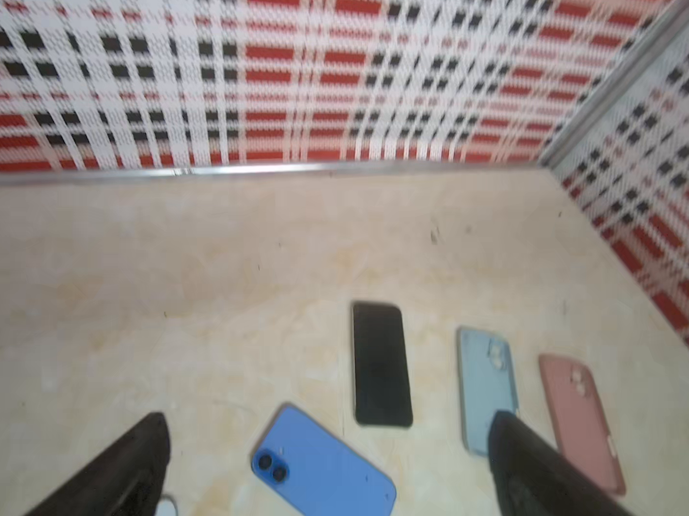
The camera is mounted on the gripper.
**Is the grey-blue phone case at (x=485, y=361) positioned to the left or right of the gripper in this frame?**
right

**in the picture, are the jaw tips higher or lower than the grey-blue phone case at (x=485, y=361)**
lower

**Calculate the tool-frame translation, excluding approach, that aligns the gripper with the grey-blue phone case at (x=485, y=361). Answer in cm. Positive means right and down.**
(22.1, 24.9)

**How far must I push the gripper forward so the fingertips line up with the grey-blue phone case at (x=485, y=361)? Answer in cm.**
27.5

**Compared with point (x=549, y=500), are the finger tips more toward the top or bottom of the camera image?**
top

